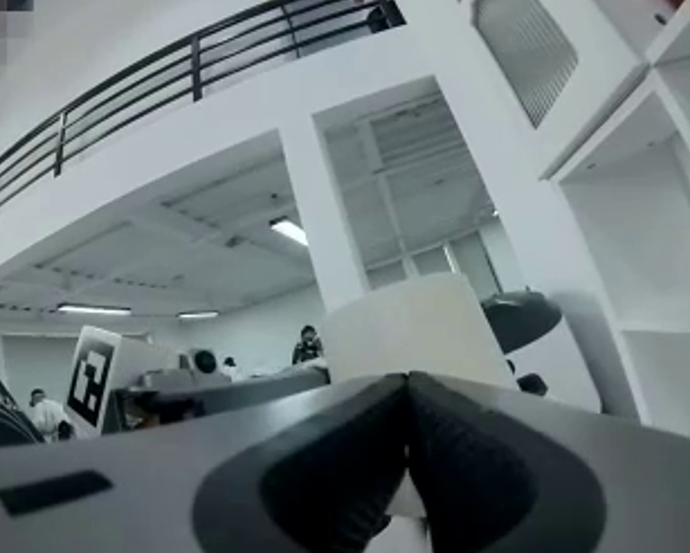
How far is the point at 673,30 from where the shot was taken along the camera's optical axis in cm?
14.2

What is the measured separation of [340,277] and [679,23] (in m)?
1.615

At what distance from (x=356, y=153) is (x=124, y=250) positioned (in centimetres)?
265.4

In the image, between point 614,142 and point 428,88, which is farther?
point 428,88

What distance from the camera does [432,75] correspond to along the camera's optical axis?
169.3cm

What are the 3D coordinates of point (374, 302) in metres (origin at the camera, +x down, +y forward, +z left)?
(0.012, 0.152, -0.013)

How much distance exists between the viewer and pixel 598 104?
0.852 feet

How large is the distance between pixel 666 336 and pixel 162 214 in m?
3.274

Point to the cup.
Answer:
(416, 322)

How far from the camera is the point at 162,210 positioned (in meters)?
2.835

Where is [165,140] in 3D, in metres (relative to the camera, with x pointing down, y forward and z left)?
(-0.851, 2.076, 1.230)

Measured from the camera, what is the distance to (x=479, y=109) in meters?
1.218

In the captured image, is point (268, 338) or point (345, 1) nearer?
point (345, 1)

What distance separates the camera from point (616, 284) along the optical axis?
0.407m

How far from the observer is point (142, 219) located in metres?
2.692

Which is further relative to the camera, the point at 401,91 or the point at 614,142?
the point at 401,91

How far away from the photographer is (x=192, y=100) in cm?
229.9

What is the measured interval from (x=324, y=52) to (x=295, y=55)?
539mm
